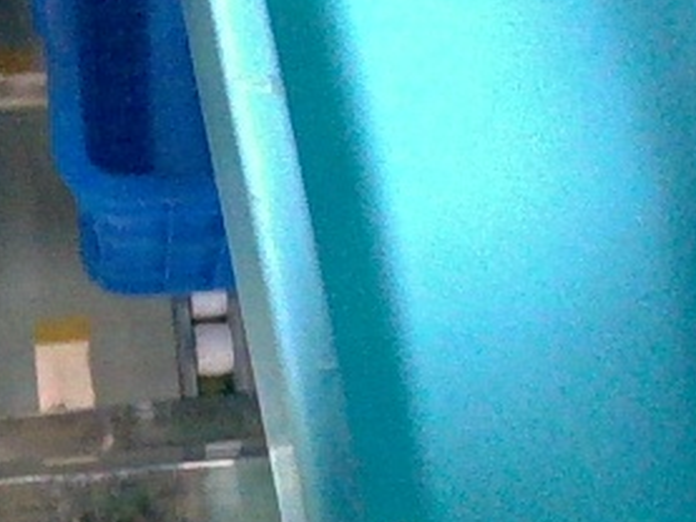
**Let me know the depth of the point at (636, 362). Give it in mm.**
About 181 mm from the camera.

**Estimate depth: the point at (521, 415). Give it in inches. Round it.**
It's roughly 7 in from the lens.

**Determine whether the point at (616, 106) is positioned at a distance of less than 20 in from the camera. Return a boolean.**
true

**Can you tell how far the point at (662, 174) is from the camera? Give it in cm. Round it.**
The depth is 19 cm.

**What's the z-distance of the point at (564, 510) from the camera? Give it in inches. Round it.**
That's 7 in.

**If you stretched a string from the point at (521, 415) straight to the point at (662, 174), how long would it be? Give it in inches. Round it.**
roughly 2 in

